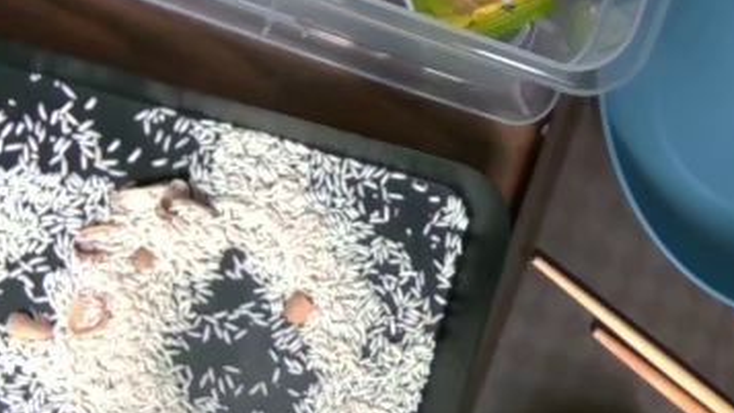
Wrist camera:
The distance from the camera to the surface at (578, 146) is 11.2 inches.
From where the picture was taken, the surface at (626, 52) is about 7.1 inches away.
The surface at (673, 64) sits 11.1 inches from the camera.
